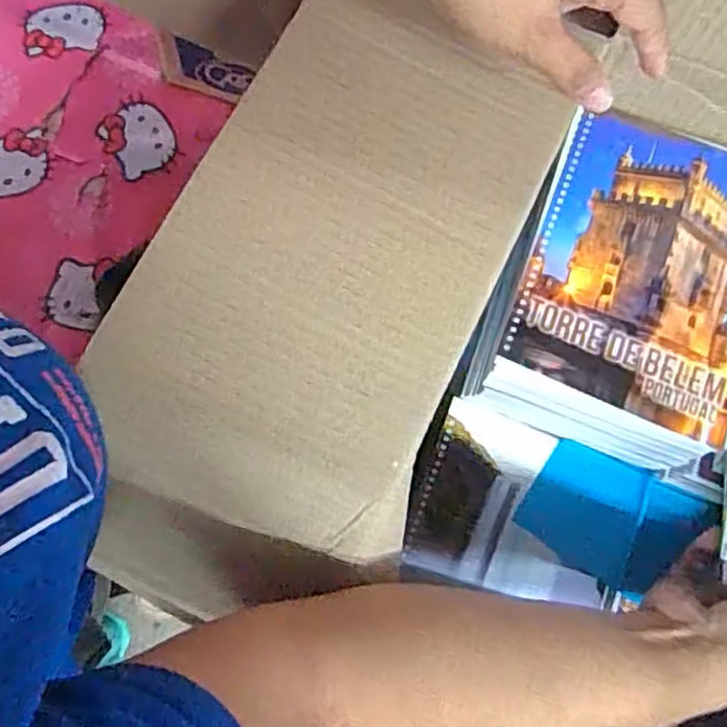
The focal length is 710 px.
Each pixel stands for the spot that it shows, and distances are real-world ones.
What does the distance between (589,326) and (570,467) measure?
0.139 m

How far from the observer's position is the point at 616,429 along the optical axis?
479 millimetres

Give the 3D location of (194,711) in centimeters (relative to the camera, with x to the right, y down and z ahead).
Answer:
(-5.6, 11.5, 24.0)

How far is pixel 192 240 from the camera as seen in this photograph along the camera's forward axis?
37.1 centimetres

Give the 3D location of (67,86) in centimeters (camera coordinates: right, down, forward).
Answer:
(-30.4, -28.5, 70.8)

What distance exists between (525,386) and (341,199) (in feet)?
0.568

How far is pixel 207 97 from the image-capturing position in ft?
2.365

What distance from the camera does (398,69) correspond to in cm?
41.0

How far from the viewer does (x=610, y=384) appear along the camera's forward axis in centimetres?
44.1

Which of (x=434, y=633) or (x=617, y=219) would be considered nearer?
(x=434, y=633)

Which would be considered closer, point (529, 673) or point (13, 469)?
point (13, 469)

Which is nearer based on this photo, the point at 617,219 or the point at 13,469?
the point at 13,469

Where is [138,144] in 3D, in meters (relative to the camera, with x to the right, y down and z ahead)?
(-0.227, -0.221, 0.701)

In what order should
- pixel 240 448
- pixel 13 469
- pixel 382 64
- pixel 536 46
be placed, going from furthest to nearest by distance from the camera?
pixel 382 64
pixel 240 448
pixel 536 46
pixel 13 469

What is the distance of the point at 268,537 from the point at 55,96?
563 mm

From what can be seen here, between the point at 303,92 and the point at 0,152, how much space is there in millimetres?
445

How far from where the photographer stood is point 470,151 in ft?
1.331

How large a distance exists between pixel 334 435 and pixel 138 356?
0.353 feet

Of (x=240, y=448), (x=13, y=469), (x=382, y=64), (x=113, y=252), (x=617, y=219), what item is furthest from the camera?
(x=113, y=252)

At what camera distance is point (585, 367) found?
44.0cm

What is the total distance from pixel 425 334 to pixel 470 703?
0.173 metres

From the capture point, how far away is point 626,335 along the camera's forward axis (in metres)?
0.449

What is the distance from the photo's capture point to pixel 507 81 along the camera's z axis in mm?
419
